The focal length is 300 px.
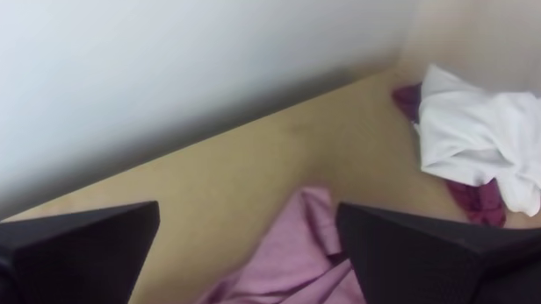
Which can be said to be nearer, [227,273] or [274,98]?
[227,273]

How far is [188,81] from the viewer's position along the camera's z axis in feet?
1.33

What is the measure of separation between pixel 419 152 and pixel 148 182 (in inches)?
14.44

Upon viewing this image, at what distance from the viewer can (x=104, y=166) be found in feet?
1.30

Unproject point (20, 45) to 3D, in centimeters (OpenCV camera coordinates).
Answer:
(-25.5, -10.6, 21.8)

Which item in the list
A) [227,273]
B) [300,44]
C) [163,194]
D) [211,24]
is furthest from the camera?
[300,44]

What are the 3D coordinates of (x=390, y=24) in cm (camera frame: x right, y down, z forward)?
(30.9, -31.7, 67.5)

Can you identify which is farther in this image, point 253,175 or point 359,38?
point 359,38

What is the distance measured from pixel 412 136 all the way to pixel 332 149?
14.8 centimetres

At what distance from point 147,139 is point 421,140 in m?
0.39

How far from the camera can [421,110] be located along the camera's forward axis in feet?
1.28

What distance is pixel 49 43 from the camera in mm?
241

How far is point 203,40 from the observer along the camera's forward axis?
0.38 meters

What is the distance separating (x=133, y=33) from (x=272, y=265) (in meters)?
0.29

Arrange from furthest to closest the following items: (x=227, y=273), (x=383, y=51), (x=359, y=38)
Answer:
(x=383, y=51) → (x=359, y=38) → (x=227, y=273)

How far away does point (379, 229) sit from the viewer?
0.08m

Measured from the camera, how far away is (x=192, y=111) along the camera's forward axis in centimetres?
44.8

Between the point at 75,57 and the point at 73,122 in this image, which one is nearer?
the point at 75,57

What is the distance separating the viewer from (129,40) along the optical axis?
12.07 inches

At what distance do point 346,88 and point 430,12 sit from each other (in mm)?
502

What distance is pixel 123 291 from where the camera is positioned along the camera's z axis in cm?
7.7

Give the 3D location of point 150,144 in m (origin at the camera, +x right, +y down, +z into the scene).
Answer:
(-0.181, -0.009, 0.435)

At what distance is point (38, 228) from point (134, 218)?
0.04 m
